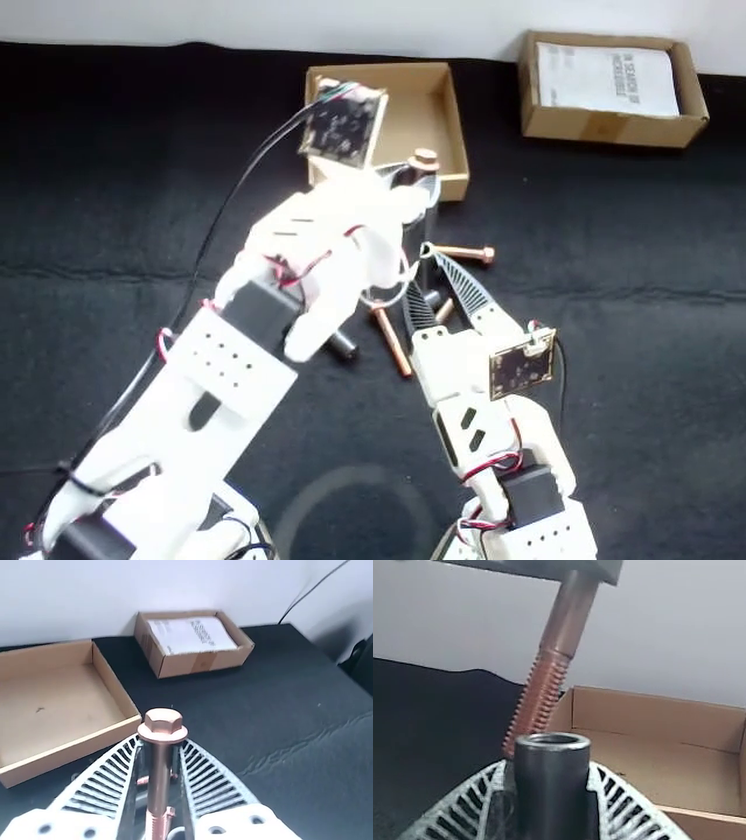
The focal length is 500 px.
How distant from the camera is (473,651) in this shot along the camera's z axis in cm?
55.3

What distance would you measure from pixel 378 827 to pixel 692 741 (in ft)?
0.859

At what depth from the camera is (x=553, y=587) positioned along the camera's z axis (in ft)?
1.603

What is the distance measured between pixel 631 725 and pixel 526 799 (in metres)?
0.336

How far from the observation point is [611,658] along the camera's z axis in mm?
497

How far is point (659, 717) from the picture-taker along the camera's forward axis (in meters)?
0.439

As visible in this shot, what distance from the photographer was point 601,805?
0.366 ft

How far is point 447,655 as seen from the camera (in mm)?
567

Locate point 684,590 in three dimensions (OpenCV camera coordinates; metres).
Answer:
(0.111, -0.098, 0.445)

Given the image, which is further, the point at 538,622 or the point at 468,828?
the point at 538,622

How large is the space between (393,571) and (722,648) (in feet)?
1.153

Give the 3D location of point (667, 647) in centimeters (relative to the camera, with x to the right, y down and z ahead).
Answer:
(10.3, -5.0, 47.2)

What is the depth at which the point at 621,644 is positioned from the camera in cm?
48.7

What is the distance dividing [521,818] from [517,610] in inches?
16.16

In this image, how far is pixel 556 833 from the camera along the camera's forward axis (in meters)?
0.121

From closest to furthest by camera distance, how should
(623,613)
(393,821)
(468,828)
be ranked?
1. (468,828)
2. (393,821)
3. (623,613)

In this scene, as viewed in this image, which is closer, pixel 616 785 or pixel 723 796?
pixel 616 785

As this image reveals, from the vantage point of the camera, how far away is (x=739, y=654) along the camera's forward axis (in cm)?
45.1

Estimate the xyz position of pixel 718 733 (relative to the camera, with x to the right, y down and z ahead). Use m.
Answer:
(0.136, 0.029, 0.427)

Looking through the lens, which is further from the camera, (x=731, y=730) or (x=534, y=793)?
(x=731, y=730)

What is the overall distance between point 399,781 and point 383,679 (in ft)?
0.685

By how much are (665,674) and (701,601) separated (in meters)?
0.078

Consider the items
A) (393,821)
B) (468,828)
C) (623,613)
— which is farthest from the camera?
(623,613)
